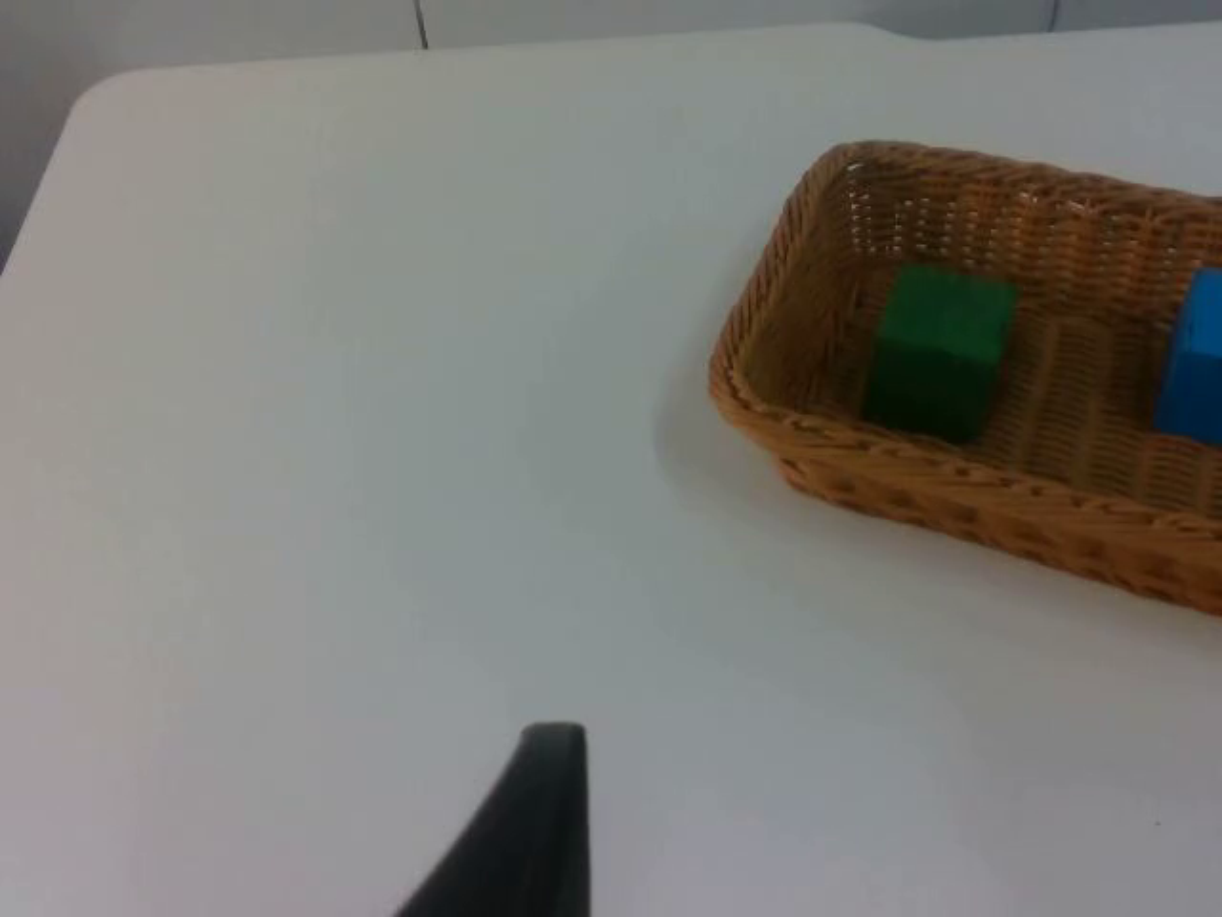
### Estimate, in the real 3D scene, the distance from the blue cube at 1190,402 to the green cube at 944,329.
11 cm

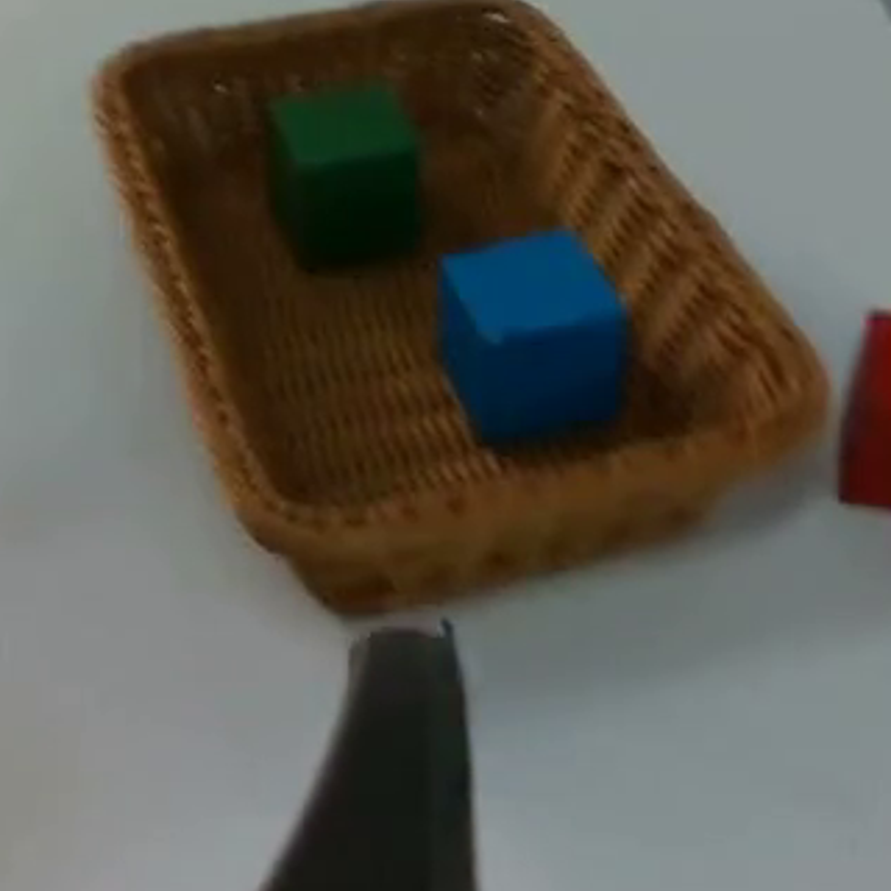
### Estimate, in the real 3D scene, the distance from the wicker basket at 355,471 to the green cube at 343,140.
13 cm

